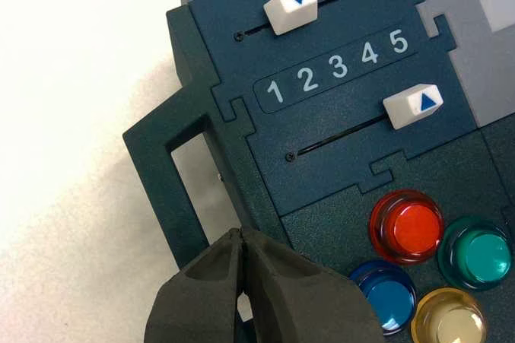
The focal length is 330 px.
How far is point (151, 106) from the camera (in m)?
0.22
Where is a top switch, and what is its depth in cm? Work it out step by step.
Pixel: (300, 17)
Endpoints: (268, 17), (316, 17)
Size in pixels = 316 - 268 = 48 px
Real size ≈ 2.0 cm
Distance = focal length * real size / size in pixels = 330 * 2.0 / 48 = 13.8 cm
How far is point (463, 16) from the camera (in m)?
0.15
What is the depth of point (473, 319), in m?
0.14
